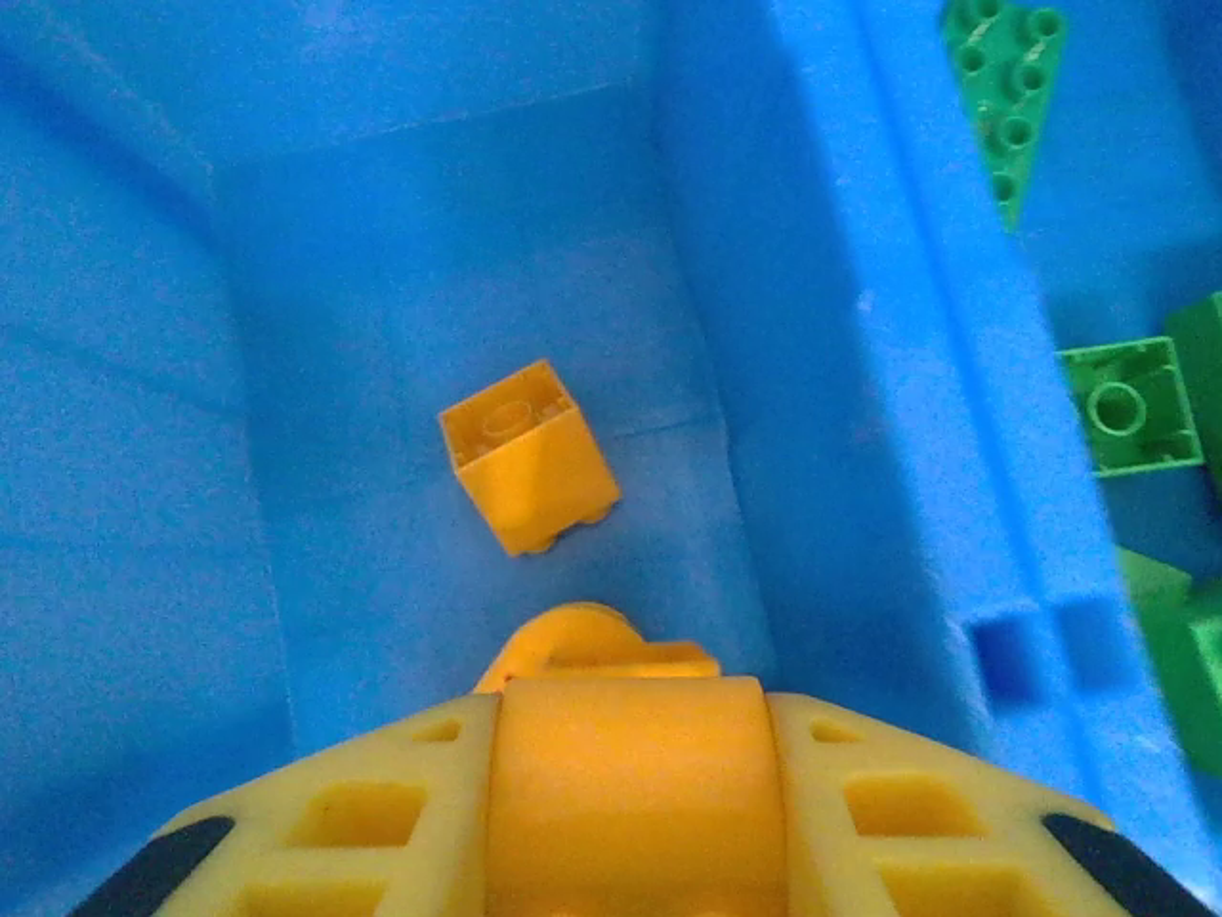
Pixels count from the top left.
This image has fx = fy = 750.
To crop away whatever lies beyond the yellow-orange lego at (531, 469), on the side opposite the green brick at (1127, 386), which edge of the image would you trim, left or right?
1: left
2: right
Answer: 1
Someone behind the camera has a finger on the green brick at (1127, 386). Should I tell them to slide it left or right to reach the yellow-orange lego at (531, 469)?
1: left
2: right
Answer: 1
